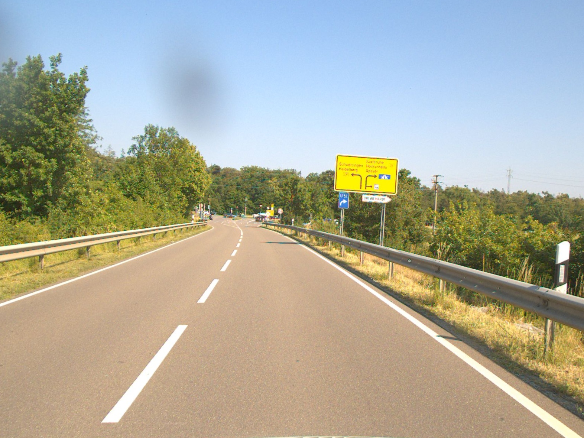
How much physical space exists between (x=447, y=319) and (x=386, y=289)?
12.1 feet

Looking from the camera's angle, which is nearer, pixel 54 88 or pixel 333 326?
pixel 333 326

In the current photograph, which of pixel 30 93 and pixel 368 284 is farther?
pixel 30 93

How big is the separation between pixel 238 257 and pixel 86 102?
8.88 metres

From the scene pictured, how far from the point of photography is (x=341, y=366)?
19.8ft

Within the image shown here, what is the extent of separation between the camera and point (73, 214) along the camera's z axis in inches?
1081

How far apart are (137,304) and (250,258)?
11.0 meters

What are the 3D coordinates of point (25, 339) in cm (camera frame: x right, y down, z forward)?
(-325, 140, 740)

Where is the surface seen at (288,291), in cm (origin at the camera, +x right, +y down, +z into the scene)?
(-7, 138, 1203)

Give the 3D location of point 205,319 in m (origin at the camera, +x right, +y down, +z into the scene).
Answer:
(-1.26, 1.40, 8.79)

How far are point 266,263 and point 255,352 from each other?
477 inches

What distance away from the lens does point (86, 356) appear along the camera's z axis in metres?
6.61

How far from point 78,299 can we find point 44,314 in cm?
156

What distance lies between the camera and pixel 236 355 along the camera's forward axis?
6.53 meters

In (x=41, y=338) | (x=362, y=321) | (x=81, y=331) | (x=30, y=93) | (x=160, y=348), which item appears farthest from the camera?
(x=30, y=93)

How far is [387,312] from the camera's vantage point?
9376 millimetres

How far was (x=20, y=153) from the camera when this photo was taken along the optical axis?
22287 millimetres

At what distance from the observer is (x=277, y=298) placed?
10986mm

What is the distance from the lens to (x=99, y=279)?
554 inches

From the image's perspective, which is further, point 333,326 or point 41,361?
point 333,326

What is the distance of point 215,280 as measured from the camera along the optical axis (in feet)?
45.5

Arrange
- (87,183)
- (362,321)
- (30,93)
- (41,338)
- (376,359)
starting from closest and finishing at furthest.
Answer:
(376,359) → (41,338) → (362,321) → (30,93) → (87,183)

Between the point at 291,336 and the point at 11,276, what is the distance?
9529 mm
